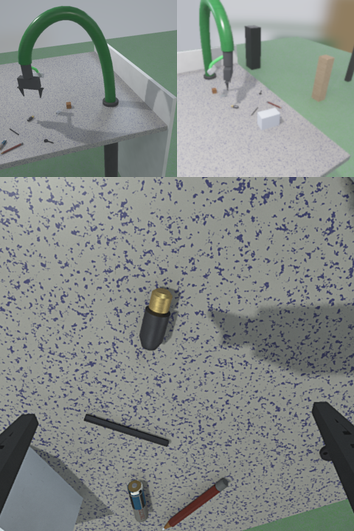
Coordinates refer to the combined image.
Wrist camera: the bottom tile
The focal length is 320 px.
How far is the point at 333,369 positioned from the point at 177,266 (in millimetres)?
139

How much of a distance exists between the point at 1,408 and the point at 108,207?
18.8 centimetres

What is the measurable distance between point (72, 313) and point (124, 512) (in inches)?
9.25

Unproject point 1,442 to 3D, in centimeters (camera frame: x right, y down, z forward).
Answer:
(-4.9, 2.5, 9.1)

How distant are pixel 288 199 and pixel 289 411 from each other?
0.525ft

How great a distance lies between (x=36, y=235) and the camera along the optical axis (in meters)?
0.194

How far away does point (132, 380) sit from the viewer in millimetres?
249

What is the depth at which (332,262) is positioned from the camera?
0.637 ft

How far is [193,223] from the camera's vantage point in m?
0.186

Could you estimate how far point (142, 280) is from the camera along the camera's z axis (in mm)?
206

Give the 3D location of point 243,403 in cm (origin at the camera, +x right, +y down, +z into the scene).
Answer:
(5.4, 4.0, 25.7)

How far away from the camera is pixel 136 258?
0.198 m

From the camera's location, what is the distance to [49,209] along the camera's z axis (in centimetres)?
18.6

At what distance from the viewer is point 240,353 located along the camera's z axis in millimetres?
232

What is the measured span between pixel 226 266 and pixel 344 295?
8.1 centimetres

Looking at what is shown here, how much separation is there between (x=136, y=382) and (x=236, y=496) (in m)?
0.171

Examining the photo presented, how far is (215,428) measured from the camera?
0.898 feet

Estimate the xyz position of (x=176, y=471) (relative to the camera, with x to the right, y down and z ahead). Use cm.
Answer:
(0.0, 11.1, 30.5)
